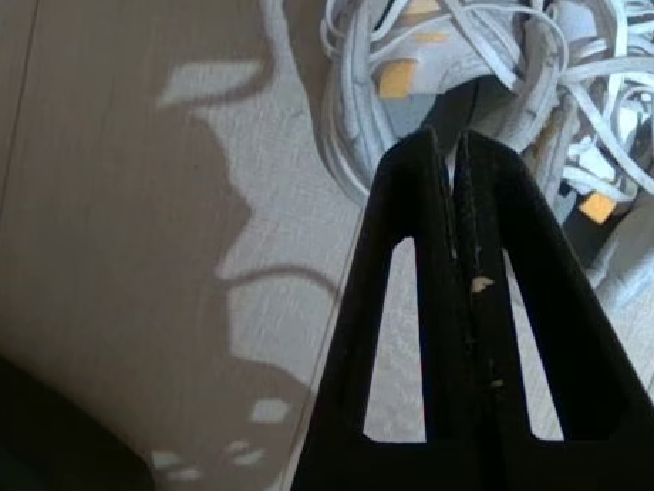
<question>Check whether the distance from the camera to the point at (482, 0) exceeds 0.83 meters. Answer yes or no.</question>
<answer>no</answer>
